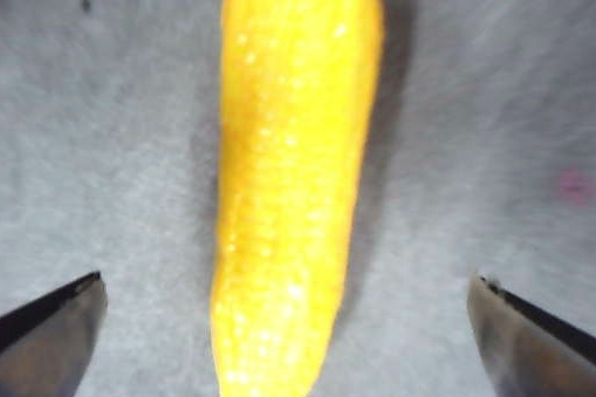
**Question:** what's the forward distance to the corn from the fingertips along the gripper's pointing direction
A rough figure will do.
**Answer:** 15 millimeters.

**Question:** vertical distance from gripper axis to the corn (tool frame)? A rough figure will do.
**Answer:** 26 millimeters up.

